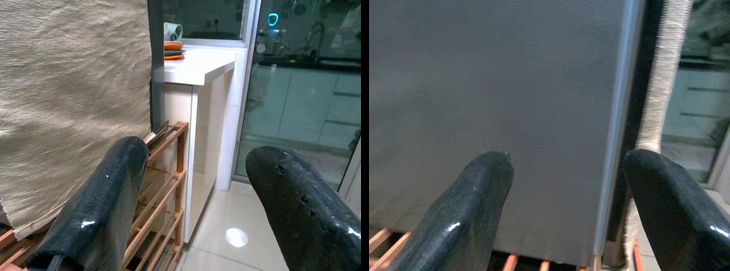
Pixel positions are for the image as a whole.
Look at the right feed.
[request] Depth of the fridge at (499,107) from the viewer, in mm? Number only.
[reply] 208
[request] What depth would a depth sensor at the camera report for the point at (497,144), in mm? Number only.
[reply] 224
[request] the depth at the point at (591,196), in mm? Number only.
[reply] 233
[request] Which object has the greater depth, the point at (446,127) or the point at (639,114)?
[reply] point at (446,127)
